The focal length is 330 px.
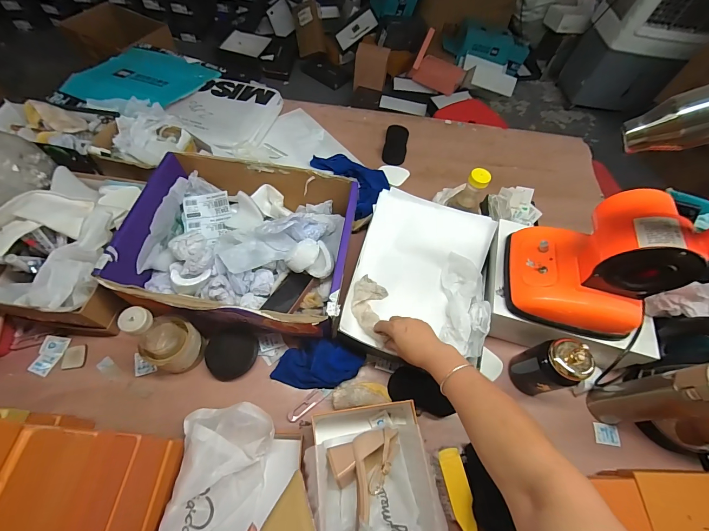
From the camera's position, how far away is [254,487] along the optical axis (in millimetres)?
531

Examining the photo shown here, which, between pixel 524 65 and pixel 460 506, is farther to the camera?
pixel 524 65

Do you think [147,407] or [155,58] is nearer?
[147,407]

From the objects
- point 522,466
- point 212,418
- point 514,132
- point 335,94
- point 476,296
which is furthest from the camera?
point 335,94

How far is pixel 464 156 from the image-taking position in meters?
0.96

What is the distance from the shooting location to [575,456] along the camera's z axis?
0.60 metres

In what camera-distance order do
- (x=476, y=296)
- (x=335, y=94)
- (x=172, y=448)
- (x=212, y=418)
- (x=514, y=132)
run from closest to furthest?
1. (x=172, y=448)
2. (x=212, y=418)
3. (x=476, y=296)
4. (x=514, y=132)
5. (x=335, y=94)

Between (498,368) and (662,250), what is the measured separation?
1.102 ft

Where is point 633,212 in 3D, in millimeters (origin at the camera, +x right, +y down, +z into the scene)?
(404, -76, 474)

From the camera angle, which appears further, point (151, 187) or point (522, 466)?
point (151, 187)

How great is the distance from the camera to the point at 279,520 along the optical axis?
353 millimetres

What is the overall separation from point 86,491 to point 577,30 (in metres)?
2.85

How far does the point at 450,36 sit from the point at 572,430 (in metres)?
2.42

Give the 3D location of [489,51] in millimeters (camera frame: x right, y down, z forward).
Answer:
(862, -1370, 2092)

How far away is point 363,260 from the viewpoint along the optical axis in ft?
2.23

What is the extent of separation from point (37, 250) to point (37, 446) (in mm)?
539

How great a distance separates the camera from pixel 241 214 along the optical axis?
0.73m

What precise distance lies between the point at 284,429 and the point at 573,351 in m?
0.50

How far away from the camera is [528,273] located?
58.0 centimetres

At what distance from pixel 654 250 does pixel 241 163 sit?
0.72 m

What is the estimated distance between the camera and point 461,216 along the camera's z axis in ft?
2.25

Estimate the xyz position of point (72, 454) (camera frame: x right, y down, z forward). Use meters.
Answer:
(-0.254, 0.170, 0.295)

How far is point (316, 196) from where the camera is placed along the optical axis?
733 millimetres
